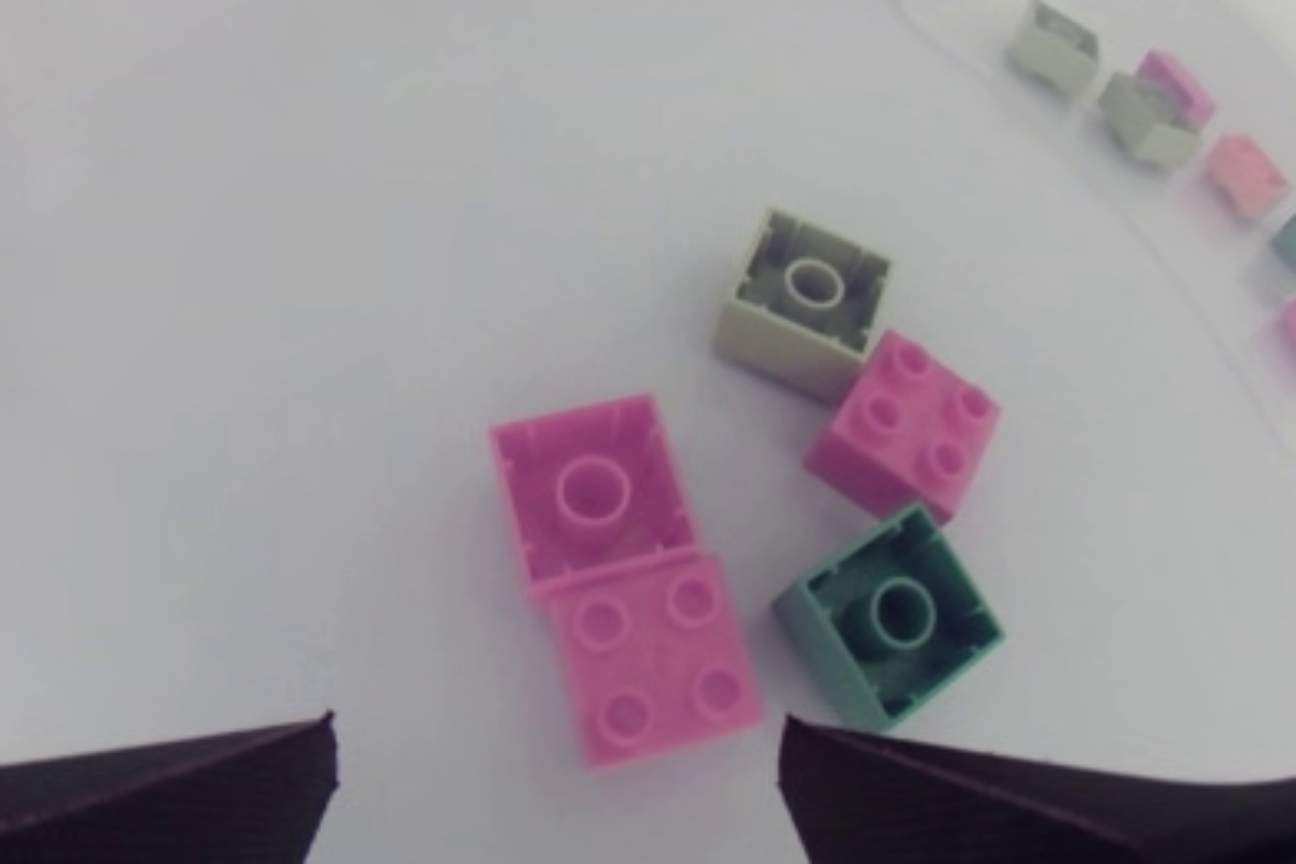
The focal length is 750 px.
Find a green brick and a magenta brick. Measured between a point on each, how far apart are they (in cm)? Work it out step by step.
Green brick: pixel (885, 618), depth ≈ 13.5 cm
Magenta brick: pixel (601, 522), depth ≈ 12.9 cm
Offset in the image plane ≈ 5.8 cm
Depth offset = 13.5 - 12.9 = 0.6 cm
Straight-line distance = √(offset in the image plane² + depth offset²) = √(5.8² + 0.6²) = 5.8 cm
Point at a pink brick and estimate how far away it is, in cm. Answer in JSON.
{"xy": [901, 446], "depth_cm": 13.9}
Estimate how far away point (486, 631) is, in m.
0.146
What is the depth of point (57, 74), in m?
0.214
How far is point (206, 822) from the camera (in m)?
0.066
